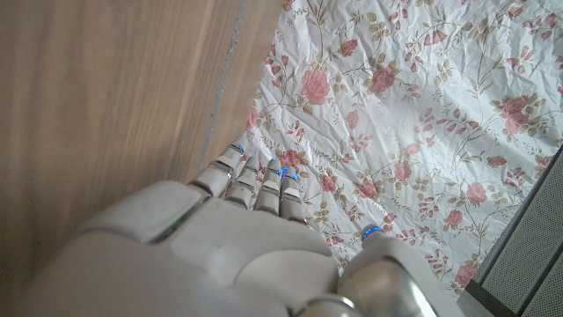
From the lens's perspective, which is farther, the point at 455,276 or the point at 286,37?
the point at 455,276

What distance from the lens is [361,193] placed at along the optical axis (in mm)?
573

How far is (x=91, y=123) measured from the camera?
108 mm

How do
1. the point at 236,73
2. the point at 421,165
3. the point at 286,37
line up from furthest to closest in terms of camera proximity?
1. the point at 421,165
2. the point at 286,37
3. the point at 236,73

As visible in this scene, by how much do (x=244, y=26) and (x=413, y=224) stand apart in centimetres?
64.9

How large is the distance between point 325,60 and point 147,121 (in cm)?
47.1

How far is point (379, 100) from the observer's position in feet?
1.730

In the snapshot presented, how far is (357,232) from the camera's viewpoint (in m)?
0.604

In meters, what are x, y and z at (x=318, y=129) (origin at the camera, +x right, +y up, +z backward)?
(0.092, 0.092, -0.536)

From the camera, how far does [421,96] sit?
0.512m

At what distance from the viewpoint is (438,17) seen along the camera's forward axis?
18.67 inches

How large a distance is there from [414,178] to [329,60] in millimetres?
383

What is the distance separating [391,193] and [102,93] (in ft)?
2.056

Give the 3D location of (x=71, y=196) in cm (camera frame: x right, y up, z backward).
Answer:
(-12.0, -1.6, -11.1)

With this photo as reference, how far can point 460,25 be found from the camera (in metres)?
0.476

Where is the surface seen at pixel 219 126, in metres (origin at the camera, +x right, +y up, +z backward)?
(-0.104, 0.058, -0.314)

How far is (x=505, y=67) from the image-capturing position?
48.9 centimetres

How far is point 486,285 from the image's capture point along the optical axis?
45.45 inches

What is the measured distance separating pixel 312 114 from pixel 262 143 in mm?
154

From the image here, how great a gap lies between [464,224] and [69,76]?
836 mm

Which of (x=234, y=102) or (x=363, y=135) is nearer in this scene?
(x=234, y=102)

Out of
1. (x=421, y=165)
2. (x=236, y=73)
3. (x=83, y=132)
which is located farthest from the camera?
(x=421, y=165)

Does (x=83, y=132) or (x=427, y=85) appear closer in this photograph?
(x=83, y=132)
